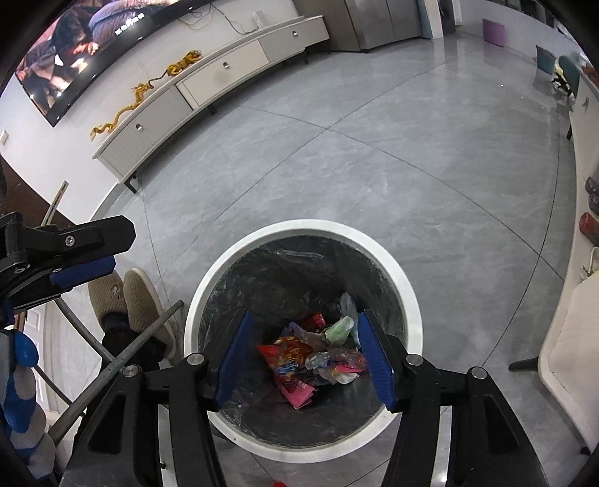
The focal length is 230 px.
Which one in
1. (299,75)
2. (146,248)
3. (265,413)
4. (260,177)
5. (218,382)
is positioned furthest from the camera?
(299,75)

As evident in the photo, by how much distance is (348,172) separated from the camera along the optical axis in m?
0.62

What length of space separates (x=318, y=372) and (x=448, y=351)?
25.3cm

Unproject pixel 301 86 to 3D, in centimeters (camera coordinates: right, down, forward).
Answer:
(-2.1, -94.3, 104.3)

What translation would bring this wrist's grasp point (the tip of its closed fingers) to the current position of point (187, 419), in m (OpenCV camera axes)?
(-0.033, 0.009, -0.083)

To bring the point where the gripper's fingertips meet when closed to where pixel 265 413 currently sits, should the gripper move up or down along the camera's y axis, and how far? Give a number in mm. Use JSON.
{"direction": "down", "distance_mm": 140}

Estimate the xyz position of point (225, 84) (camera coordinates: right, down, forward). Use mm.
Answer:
(-489, -1058, 1081)

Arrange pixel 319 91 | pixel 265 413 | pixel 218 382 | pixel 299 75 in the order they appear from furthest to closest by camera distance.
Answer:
pixel 299 75 > pixel 319 91 > pixel 265 413 > pixel 218 382

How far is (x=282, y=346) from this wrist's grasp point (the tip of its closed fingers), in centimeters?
19.3

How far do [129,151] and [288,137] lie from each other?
98.8cm

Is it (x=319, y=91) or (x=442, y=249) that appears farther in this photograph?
(x=319, y=91)

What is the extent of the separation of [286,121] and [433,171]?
2.114ft

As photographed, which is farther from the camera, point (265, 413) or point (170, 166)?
point (170, 166)

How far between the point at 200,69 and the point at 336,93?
818 mm

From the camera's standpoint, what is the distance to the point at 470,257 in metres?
0.41

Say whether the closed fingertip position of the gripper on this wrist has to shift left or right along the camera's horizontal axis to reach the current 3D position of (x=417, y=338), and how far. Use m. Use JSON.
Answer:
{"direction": "right", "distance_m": 0.087}

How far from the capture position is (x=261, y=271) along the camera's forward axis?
0.29 m

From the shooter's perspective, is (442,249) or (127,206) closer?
(442,249)

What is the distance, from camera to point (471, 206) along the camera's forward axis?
45.3 centimetres

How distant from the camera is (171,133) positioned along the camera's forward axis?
108.1cm

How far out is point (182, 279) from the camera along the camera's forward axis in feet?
2.09

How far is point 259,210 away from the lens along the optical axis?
25.82 inches

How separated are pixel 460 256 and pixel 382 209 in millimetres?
219

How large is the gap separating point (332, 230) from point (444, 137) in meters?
0.65

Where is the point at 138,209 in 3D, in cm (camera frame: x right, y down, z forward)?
(-89.8, -24.8, 99.7)

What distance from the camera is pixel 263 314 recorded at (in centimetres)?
32.2

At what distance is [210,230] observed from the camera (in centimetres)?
69.1
